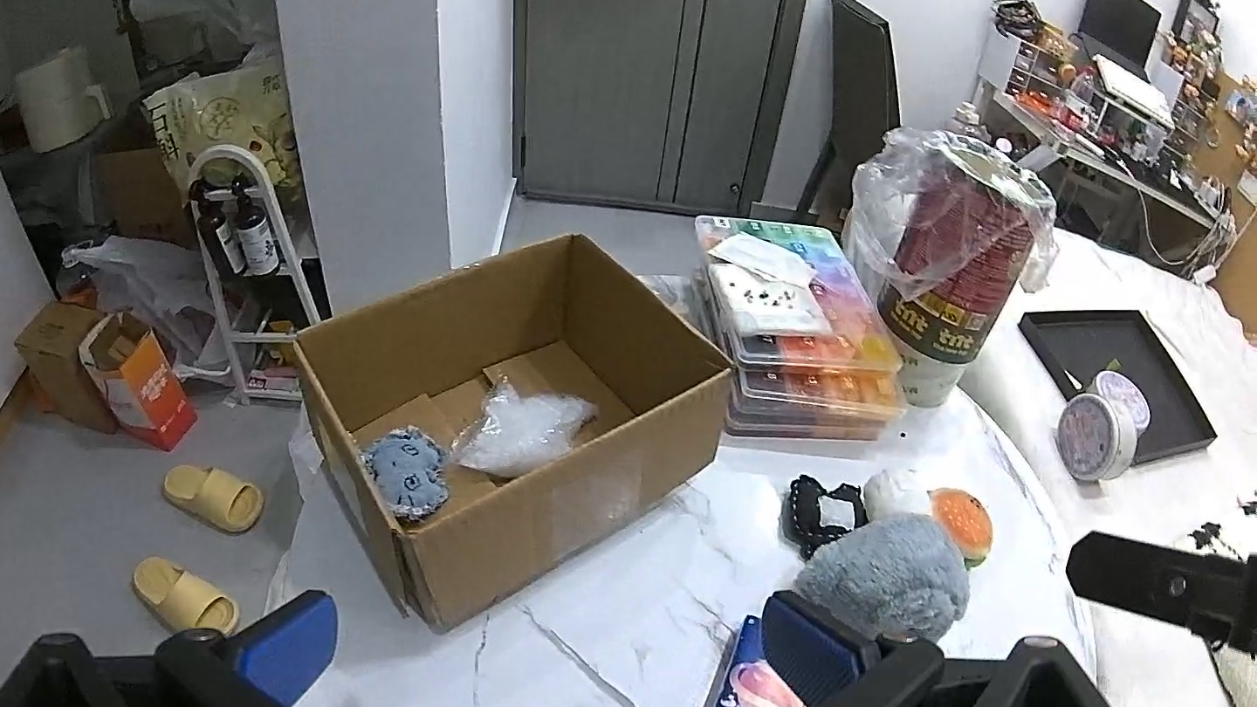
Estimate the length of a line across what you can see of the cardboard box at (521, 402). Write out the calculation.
Actual span ~ 18.3 cm
Opposite edges: (458, 271), (590, 543)
Span in the image = sqrt((590 - 458)**2 + (543 - 271)**2) = 302 px
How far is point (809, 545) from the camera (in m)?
0.383
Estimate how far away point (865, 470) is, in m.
0.432
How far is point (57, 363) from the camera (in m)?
1.114
